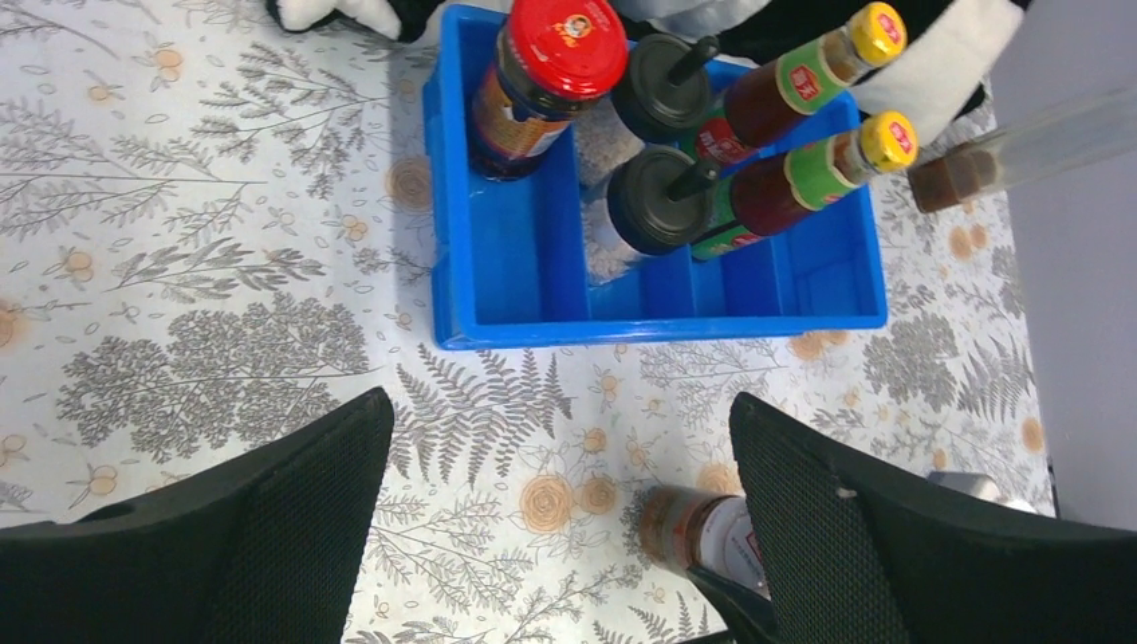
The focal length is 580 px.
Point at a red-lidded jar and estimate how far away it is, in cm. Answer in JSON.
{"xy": [554, 70], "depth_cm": 28.7}
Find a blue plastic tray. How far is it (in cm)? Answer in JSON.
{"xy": [795, 285], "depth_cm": 52.5}
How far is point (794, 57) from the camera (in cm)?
35.7
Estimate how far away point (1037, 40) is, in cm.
75.0
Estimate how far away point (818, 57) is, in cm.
34.2
